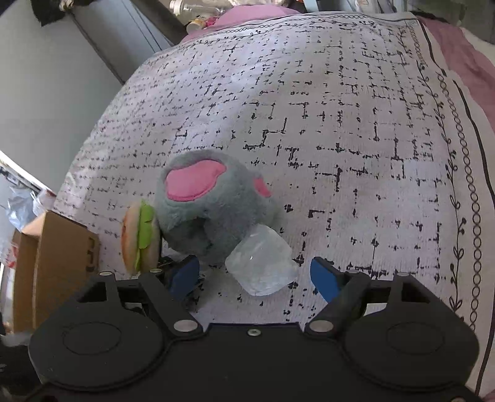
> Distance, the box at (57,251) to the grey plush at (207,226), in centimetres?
21.3 centimetres.
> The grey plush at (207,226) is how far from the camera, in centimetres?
15.6 centimetres.
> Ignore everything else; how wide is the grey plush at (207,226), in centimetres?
7.9 centimetres.
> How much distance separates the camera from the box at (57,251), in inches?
7.8 inches.
